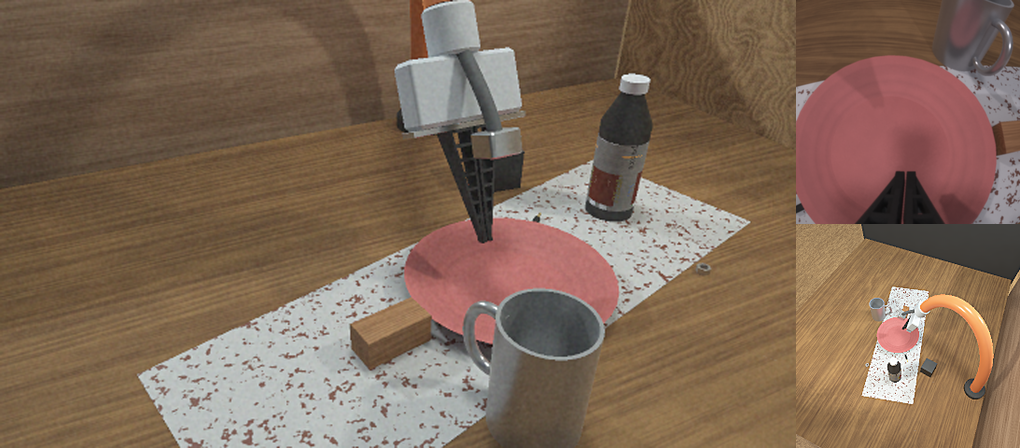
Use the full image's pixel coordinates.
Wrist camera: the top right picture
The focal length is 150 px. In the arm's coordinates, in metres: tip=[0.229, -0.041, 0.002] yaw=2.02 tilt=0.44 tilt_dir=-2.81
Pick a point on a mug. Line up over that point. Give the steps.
Mug: at (972, 33)
Where the gripper would land: (905, 173)
Error right in the image ~ 0.065 m
Error up in the image ~ 0.125 m
Image right, in the arm's axes = (cos(yaw), sin(yaw)) = (cos(2.02), sin(2.02)) = (-0.434, 0.901)
Image up, in the arm's axes = (-sin(yaw), cos(yaw)) = (-0.901, -0.434)
Move = error right * image right + error up * image up = 0.065 * (-0.434, 0.901) + 0.125 * (-0.901, -0.434) = (-0.141, 0.004) m
Goal = tip + move = (0.229, -0.041) + (-0.141, 0.004) = (0.088, -0.037) m
Distance to move = sqrt((-0.141)**2 + 0.004**2) = 0.141 m
Lined up before the move (within 0.02 m)? 0.141 >= 0.02, so no
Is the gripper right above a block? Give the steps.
Block: at (1017, 135)
Where the gripper would land: (905, 173)
Error right in the image ~ 0.113 m
Error up in the image ~ 0.028 m
Image right, in the arm's axes = (cos(yaw), sin(yaw)) = (cos(2.02), sin(2.02)) = (-0.434, 0.901)
Image up, in the arm's axes = (-sin(yaw), cos(yaw)) = (-0.901, -0.434)
Move = error right * image right + error up * image up = 0.113 * (-0.434, 0.901) + 0.028 * (-0.901, -0.434) = (-0.074, 0.090) m
Goal = tip + move = (0.229, -0.041) + (-0.074, 0.090) = (0.155, 0.049) m
Distance to move = sqrt((-0.074)**2 + 0.090**2) = 0.117 m
Lined up (within 0.02 m)? 0.117 >= 0.02, so no
